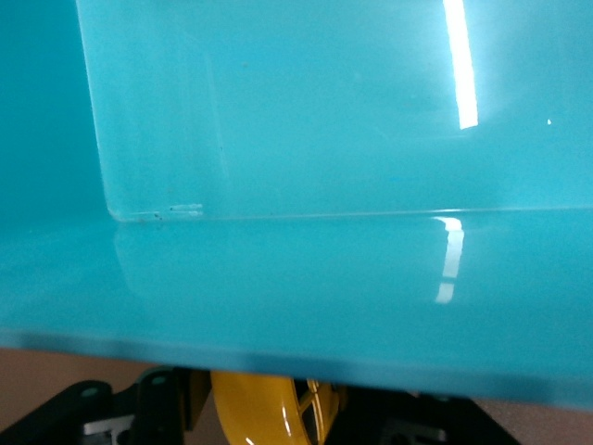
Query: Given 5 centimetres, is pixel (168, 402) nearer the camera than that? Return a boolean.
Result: False
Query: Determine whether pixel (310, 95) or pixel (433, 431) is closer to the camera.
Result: Pixel (433, 431)
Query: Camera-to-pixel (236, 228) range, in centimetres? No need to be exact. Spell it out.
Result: Fifteen centimetres
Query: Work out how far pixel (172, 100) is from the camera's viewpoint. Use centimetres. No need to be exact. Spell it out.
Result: Sixteen centimetres
